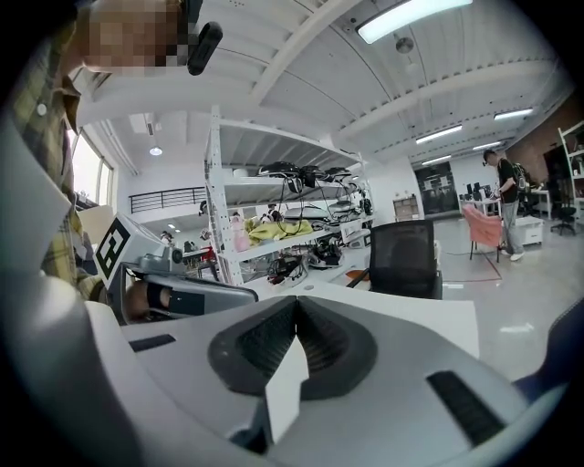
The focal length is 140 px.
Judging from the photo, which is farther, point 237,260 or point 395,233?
point 395,233

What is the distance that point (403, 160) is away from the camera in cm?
369.1

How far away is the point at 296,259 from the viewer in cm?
131.8

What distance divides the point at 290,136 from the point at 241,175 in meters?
0.53

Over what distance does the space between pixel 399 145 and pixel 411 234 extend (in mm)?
4004

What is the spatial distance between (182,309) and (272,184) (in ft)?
2.84

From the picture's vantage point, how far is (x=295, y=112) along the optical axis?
1.79m

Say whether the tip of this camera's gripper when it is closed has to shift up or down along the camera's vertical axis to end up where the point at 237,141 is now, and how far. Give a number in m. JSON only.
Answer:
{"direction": "up", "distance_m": 0.732}

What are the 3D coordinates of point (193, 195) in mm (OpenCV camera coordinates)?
(-4676, -1503, 5415)

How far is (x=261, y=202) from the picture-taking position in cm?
144.5

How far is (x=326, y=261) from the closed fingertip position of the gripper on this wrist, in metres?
1.21

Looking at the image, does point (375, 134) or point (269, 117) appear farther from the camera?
point (375, 134)

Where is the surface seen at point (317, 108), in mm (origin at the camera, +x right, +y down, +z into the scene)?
(352, -1951, 1819)

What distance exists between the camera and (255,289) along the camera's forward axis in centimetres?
104.9

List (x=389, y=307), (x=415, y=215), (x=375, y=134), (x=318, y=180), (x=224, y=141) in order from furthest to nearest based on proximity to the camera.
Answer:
(x=415, y=215) > (x=375, y=134) > (x=318, y=180) > (x=224, y=141) > (x=389, y=307)

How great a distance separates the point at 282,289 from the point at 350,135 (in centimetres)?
307.7

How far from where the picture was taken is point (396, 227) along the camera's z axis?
910 mm

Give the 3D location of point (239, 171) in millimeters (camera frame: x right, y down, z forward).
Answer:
(-474, -485, 1070)

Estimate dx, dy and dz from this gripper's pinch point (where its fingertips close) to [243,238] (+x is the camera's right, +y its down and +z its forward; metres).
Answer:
(-0.289, 0.005, 0.642)

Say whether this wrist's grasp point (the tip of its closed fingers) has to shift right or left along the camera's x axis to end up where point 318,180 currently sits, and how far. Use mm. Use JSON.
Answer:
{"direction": "right", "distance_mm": 203}

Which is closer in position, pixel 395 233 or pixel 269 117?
pixel 395 233

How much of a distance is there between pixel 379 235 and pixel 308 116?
2.26 meters

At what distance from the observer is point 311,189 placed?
4.280 feet

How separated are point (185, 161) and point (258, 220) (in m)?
6.86

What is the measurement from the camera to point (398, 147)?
317.3 centimetres

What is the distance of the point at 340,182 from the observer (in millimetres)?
1286

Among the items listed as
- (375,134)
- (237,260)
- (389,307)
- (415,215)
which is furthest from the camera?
(415,215)
